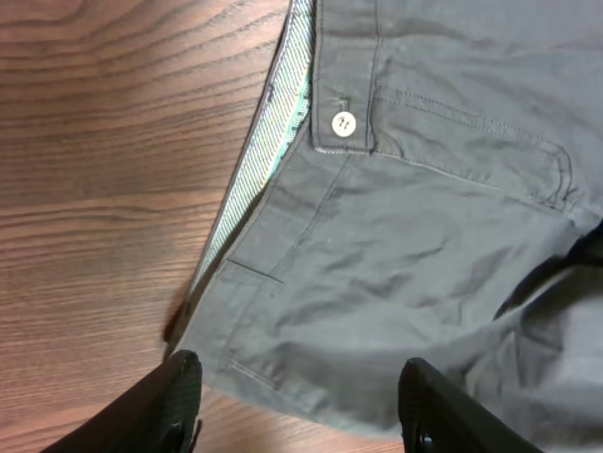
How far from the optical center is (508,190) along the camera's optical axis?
0.298 m

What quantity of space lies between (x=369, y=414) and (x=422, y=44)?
0.293m

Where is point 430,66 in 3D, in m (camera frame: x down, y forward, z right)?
(-0.102, 0.259, 0.082)

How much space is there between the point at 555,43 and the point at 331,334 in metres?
0.258

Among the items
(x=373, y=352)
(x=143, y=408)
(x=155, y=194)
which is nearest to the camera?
(x=143, y=408)

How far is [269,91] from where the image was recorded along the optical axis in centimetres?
24.7

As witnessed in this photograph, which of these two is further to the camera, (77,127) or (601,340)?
(601,340)

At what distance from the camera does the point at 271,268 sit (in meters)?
0.289

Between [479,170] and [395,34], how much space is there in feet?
0.366

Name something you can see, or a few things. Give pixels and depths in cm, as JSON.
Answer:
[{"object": "pale button", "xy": [342, 122], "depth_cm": 25.8}]

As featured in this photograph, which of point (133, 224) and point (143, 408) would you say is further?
point (133, 224)

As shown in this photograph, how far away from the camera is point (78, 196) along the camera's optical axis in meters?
0.246

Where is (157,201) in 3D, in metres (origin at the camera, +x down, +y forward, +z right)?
(-0.015, 0.259, -0.091)

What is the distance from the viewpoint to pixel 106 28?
216 mm

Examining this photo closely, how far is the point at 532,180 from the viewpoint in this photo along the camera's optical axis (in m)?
0.299

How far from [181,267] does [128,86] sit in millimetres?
119

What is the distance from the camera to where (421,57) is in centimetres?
25.5

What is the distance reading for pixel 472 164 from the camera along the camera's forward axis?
0.940 ft
